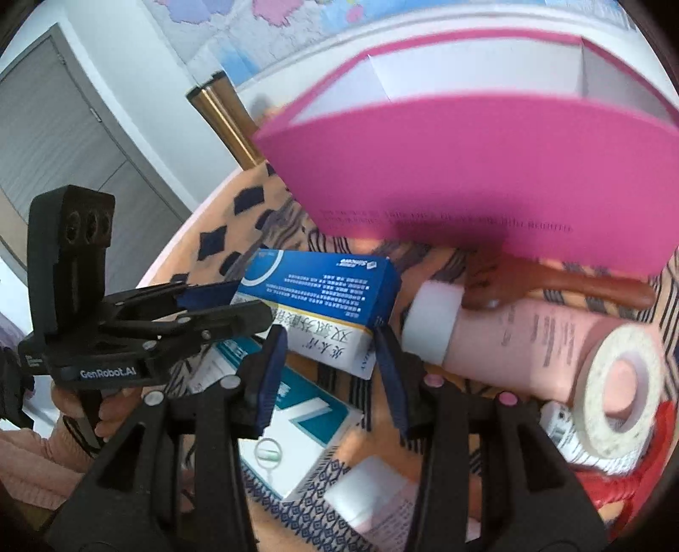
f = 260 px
Measure how much further back the spot at (224,107) is relative to the spot at (378,94). Measure in cm.
8
Compute the depth of the spot at (387,366) in camera coordinates. Measure in cm.
9
For this image, determine the depth of the spot at (421,209). Measure in cm.
15
